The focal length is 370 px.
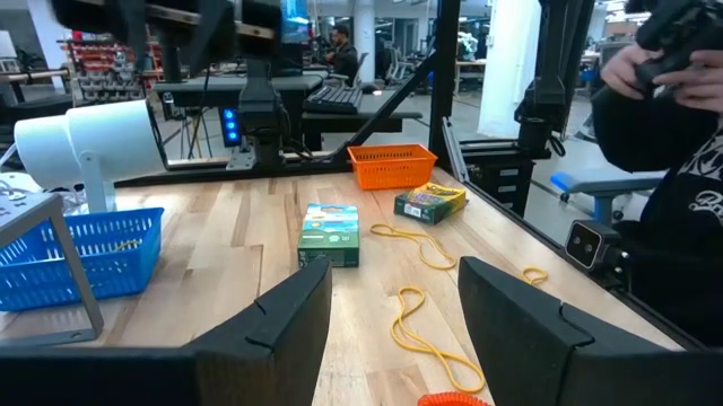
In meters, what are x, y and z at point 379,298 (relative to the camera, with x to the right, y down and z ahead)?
(0.015, 0.096, 0.381)

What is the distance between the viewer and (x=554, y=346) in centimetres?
6.3

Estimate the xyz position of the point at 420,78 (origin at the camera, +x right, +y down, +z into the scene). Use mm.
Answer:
(115, -264, 750)

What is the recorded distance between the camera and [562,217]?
2661mm

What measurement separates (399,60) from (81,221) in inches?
135.15

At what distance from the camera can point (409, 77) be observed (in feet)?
2.466

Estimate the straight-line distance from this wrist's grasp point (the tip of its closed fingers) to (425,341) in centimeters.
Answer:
24.0

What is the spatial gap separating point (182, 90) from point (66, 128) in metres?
0.687

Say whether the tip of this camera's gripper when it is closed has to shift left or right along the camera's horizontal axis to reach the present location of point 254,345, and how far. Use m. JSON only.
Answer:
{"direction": "left", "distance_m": 0.027}

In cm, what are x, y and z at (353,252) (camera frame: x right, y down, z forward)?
(-1.3, 5.3, 42.9)

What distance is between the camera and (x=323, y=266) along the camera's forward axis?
0.097 m

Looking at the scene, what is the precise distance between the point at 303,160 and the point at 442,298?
1.632 ft

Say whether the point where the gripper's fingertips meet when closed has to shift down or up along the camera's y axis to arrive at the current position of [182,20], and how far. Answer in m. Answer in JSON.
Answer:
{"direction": "up", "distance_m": 0.189}

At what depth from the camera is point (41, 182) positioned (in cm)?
46.6

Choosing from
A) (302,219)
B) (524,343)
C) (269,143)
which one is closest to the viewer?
(524,343)

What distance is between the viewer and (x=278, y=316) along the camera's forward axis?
0.223 ft

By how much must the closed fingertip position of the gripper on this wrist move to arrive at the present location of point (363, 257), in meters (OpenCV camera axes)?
(-0.012, 0.045, 0.347)

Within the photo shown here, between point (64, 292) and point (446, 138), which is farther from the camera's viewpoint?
point (446, 138)

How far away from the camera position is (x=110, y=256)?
35.5 centimetres

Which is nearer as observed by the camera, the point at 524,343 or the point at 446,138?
the point at 524,343

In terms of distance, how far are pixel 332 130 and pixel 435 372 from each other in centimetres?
90.9

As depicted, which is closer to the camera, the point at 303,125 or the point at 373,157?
the point at 373,157

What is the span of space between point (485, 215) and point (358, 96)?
81.8 centimetres

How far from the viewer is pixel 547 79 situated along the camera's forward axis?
78.6 cm

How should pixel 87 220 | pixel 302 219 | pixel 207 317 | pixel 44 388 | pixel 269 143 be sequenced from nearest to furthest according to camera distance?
1. pixel 44 388
2. pixel 207 317
3. pixel 87 220
4. pixel 302 219
5. pixel 269 143

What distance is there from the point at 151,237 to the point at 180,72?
2.957 ft

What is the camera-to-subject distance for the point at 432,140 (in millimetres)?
799
